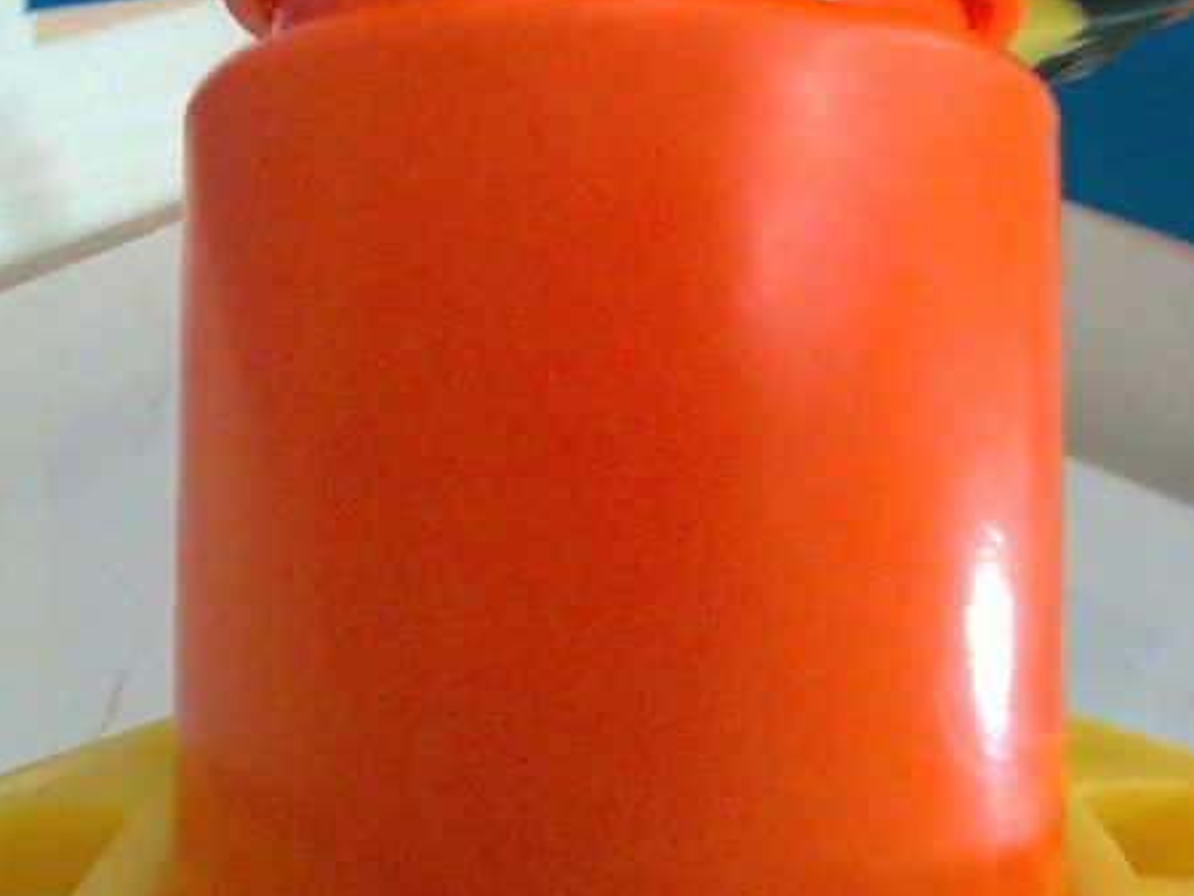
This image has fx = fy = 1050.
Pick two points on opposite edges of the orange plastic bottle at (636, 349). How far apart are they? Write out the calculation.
Actual size ≈ 5.0 cm
Edges: (187, 349), (1056, 349)
Apparent size = 1056 − 187 = 869 px
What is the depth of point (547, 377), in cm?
5.0
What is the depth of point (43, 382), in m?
0.459
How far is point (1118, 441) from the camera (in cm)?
65.0
